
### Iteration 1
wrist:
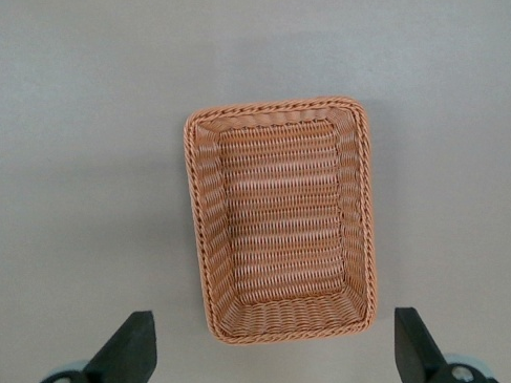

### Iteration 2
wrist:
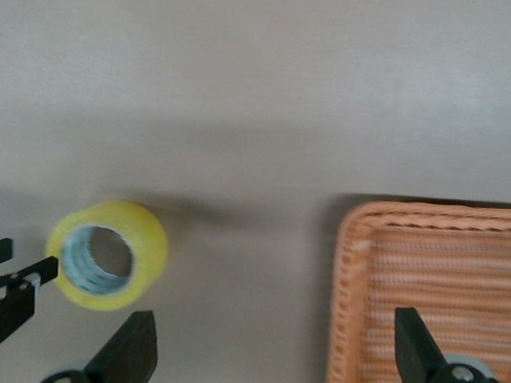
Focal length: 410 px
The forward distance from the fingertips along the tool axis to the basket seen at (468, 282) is 257 mm.
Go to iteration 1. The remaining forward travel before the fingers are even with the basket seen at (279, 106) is 380 mm.
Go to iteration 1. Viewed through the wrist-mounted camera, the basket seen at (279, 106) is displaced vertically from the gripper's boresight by 97 mm up.
